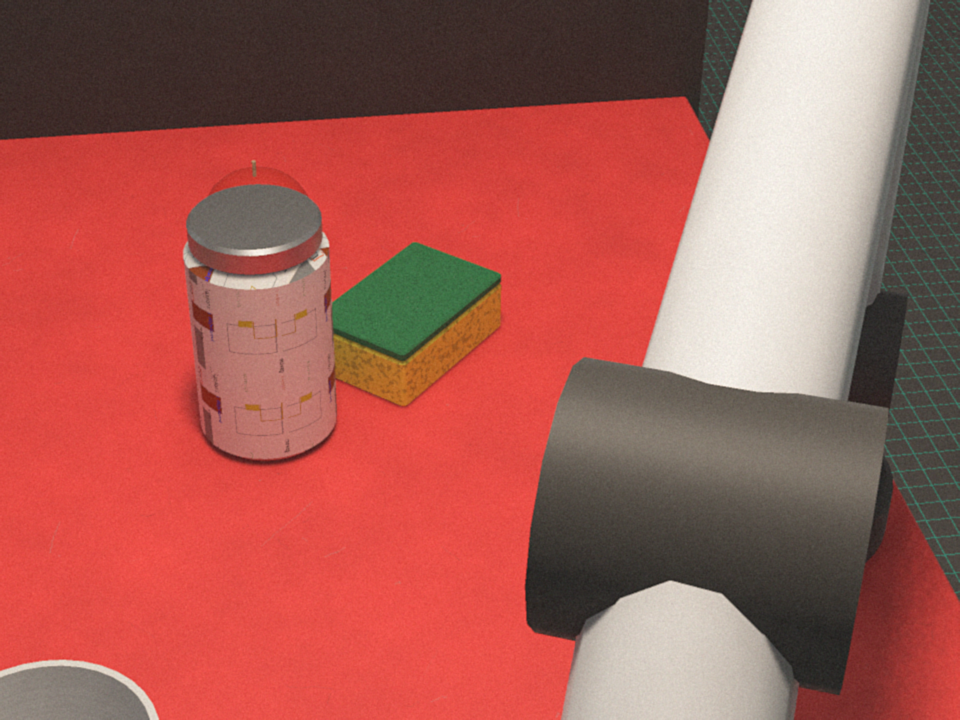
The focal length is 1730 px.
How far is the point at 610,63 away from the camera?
4.142ft

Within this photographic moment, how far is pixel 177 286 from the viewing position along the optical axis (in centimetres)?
107.4

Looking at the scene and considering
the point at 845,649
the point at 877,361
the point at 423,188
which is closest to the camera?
the point at 845,649

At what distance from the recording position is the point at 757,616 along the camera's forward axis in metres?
0.482

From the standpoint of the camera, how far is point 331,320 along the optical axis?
3.010 feet

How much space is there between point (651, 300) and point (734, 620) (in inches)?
23.48

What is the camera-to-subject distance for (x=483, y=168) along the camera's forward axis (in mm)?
1198

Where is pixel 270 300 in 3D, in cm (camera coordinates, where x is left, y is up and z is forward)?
(10.5, 3.0, 87.0)

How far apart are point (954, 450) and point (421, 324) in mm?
1455

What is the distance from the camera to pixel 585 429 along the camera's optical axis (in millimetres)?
495

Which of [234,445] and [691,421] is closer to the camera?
[691,421]

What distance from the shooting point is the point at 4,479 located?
3.024 feet

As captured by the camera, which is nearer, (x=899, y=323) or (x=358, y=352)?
(x=899, y=323)

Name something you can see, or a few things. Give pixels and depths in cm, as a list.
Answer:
- jar (261, 320): 87.6 cm

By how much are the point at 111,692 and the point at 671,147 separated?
673mm

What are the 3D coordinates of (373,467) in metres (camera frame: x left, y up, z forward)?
(0.057, -0.058, 0.933)

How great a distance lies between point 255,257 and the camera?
33.76 inches

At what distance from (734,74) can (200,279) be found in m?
0.340
